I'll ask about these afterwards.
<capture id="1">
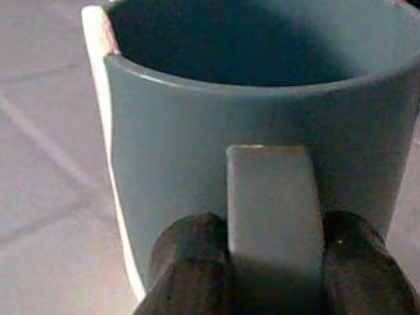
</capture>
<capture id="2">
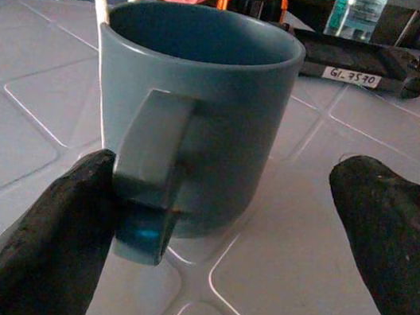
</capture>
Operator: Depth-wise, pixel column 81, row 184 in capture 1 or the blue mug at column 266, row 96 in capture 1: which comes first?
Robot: Pretty sure it's the blue mug at column 266, row 96 in capture 1.
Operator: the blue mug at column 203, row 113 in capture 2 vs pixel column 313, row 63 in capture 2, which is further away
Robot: It would be pixel column 313, row 63 in capture 2.
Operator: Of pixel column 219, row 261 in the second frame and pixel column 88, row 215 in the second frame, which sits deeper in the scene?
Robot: Pixel column 219, row 261 in the second frame is farther.
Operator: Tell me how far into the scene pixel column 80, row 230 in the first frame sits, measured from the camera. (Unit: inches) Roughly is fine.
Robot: Its depth is about 7 inches.
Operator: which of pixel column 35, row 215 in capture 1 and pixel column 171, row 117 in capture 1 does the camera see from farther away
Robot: Pixel column 35, row 215 in capture 1 lies farther out.
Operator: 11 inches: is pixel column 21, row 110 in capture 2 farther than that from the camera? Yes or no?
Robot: no
